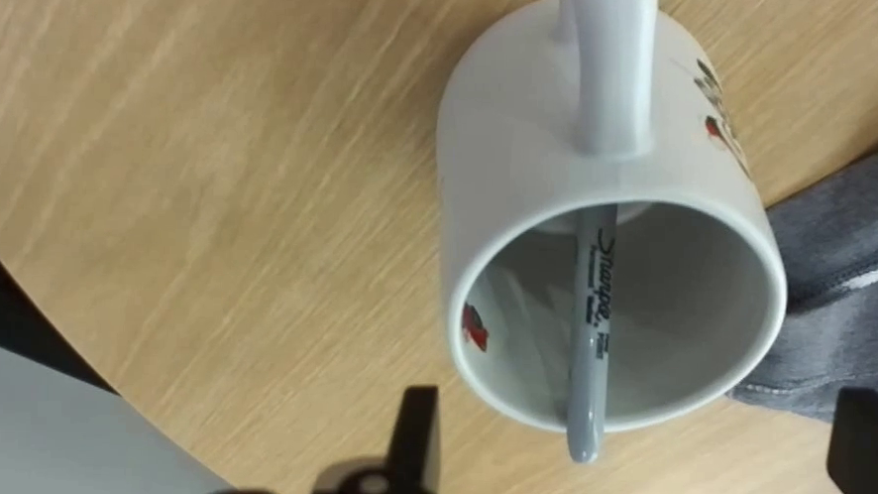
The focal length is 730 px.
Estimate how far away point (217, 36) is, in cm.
23.9
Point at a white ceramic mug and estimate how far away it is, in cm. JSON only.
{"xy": [530, 161], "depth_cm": 17.1}
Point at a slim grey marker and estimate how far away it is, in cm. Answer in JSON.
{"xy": [590, 340], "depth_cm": 20.8}
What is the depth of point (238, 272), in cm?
31.1
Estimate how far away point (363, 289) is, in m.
0.318
